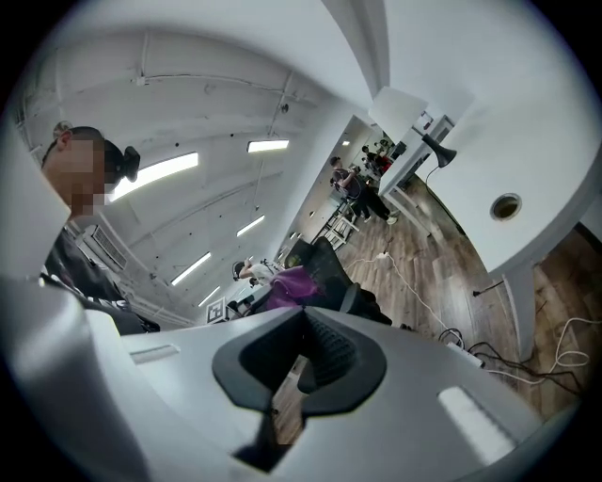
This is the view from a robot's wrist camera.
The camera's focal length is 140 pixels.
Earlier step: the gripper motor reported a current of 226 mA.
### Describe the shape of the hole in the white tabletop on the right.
The hole in the tabletop is round.

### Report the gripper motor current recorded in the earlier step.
226 mA

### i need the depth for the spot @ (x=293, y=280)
Approximately 35 cm

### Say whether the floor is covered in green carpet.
No, it isn't.

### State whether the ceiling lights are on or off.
The ceiling lights are on.

